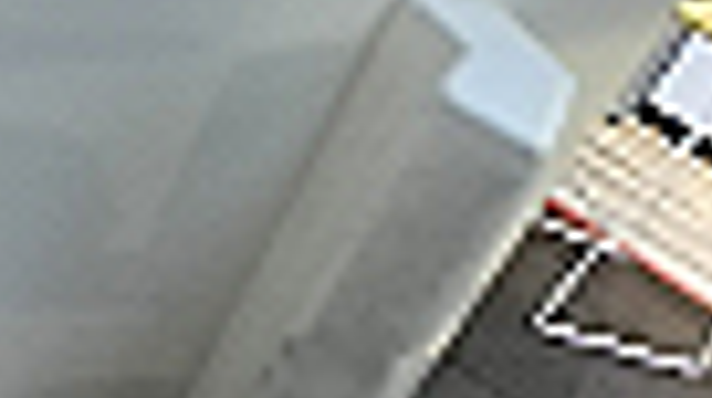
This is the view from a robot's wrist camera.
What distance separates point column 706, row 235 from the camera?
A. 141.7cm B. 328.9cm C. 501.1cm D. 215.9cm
B.
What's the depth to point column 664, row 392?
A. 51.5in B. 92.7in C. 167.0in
B.
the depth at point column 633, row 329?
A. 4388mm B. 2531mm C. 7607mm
B.
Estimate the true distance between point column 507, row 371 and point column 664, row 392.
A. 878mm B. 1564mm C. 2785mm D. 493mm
D.
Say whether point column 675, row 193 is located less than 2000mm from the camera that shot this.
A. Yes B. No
B.
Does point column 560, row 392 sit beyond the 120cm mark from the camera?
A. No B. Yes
B.
